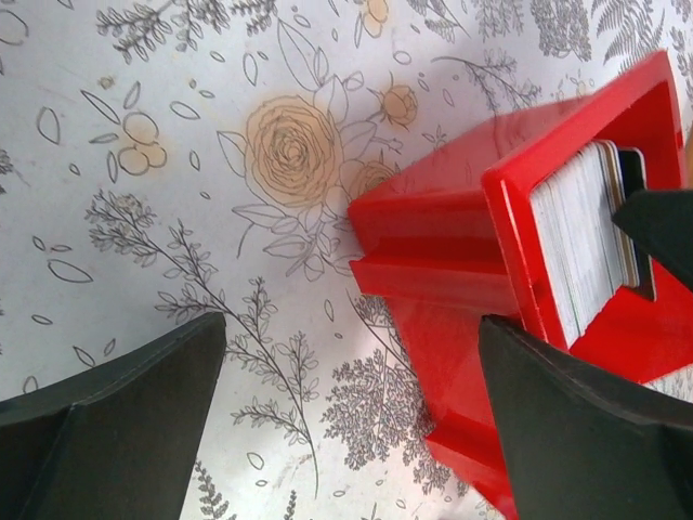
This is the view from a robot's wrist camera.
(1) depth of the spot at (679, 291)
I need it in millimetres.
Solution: 176 mm.
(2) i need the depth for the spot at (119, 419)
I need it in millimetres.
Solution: 86 mm.
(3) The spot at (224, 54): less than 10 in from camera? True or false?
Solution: True.
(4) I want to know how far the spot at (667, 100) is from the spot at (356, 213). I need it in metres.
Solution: 0.121 m.
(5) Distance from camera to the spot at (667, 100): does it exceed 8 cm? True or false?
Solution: True.
